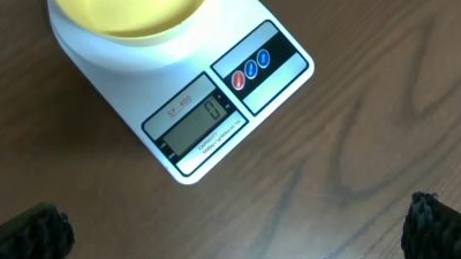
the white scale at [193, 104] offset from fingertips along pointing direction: 19 cm
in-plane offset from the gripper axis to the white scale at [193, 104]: 4 cm left, 7 cm down
